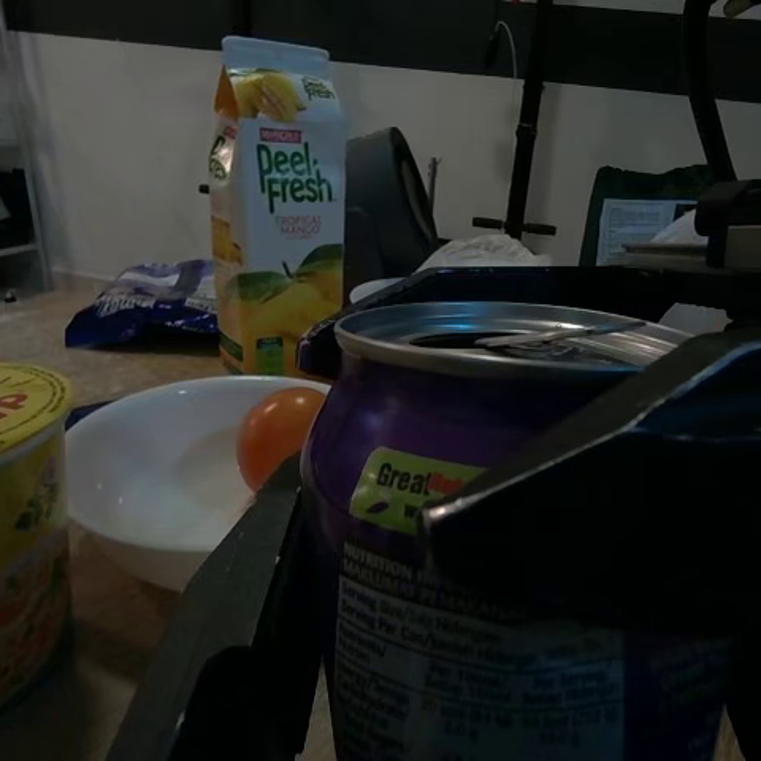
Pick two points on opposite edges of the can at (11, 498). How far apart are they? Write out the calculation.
Physical size ≈ 12.1 cm
Edge pixels: (11, 365), (11, 699)
Size in the image = 699 - 365 = 334 px
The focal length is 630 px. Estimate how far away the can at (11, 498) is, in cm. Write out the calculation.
Depth = focal length · physical size / size in the image = 630 · 12.1 / 334 = 22.8 cm
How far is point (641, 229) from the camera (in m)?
0.513
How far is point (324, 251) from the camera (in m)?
0.443
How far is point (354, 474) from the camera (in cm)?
6.3
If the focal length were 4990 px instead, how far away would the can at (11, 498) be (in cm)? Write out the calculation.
Depth = focal length · physical size / size in the image = 4990 · 12.1 / 334 = 180.8 cm
